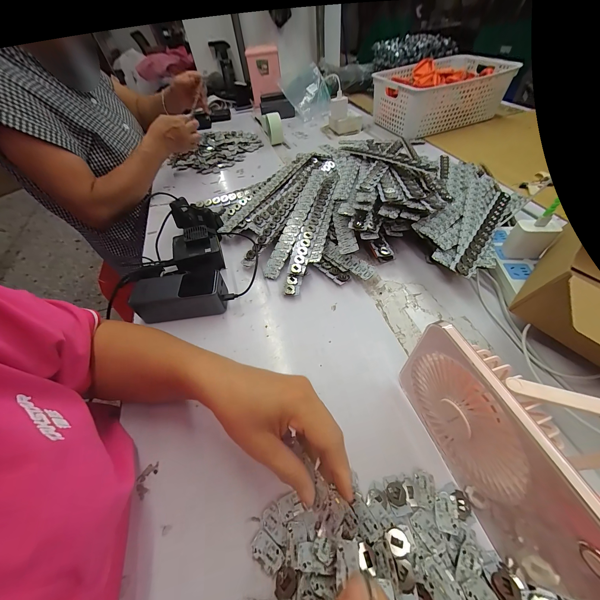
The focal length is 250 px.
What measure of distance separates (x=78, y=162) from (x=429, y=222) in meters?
0.726

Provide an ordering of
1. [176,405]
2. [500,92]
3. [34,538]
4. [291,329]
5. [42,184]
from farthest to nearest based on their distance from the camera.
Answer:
[500,92], [42,184], [291,329], [176,405], [34,538]

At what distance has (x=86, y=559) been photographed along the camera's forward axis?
0.508 feet

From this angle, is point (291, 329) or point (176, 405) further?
point (291, 329)

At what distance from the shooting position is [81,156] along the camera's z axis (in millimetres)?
573

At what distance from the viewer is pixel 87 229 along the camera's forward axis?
683 millimetres

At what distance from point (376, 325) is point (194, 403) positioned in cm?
26.4

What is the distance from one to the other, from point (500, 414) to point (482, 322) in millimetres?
190

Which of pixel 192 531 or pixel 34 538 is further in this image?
pixel 192 531

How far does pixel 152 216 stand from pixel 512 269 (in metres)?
0.765

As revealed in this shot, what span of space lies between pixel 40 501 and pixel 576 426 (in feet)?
1.330

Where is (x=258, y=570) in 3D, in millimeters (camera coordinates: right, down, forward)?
(-36, 232, 216)

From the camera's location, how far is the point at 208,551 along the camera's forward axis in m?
0.228

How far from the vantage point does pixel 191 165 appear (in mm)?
771

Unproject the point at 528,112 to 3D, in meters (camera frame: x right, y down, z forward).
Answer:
(0.707, -0.578, 0.777)

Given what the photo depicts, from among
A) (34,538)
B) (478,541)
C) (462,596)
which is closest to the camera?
(34,538)

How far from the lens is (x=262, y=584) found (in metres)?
0.211

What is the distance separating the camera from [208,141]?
0.829m

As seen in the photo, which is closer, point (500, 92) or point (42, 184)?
point (42, 184)

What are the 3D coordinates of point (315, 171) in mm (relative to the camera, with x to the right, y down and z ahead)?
(31, -260, 507)

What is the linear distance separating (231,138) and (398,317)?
0.831m

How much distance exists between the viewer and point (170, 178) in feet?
2.335

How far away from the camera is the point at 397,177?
447 mm
